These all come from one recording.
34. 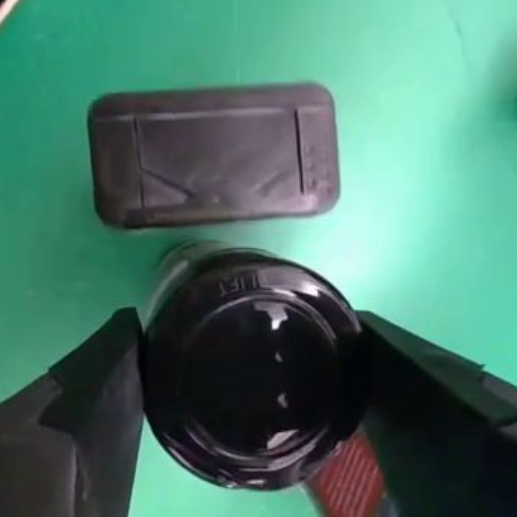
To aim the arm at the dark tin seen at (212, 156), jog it 0.9 cm to the left and 3.7 cm up.
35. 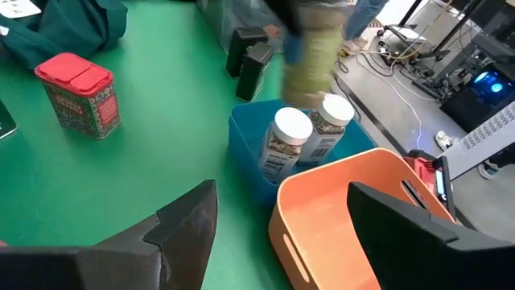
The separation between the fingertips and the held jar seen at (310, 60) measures 13.1 cm.
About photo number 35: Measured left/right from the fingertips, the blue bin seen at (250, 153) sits 2.4 cm to the left.
